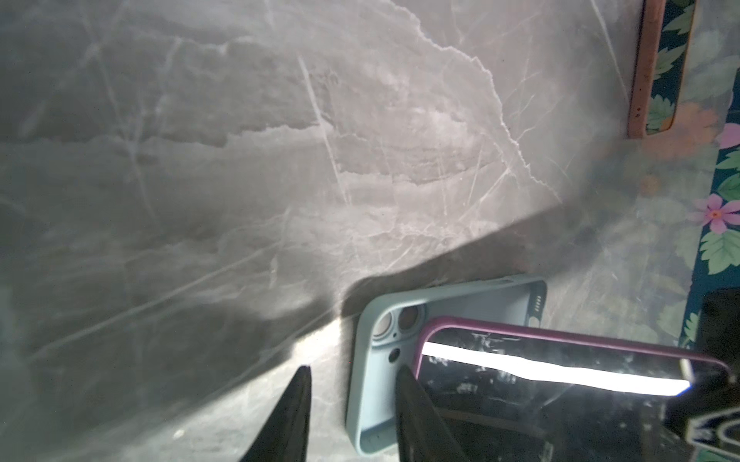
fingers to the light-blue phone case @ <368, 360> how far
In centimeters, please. approx. 2.4 cm
